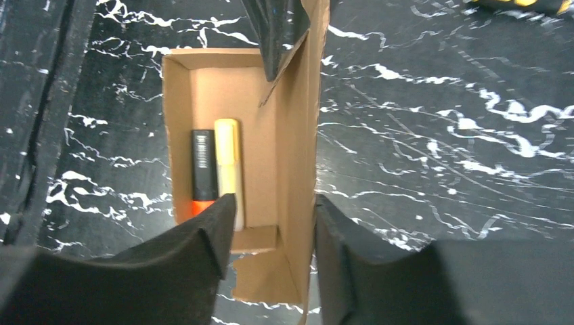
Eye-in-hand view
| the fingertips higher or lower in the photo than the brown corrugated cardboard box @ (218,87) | lower |
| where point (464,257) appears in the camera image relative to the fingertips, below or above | below |
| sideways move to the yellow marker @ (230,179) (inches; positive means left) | +1.8 |
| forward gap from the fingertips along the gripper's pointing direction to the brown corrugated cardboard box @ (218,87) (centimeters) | 16.5 |
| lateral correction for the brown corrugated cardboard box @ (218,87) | left |
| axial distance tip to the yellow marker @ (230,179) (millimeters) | 89 |
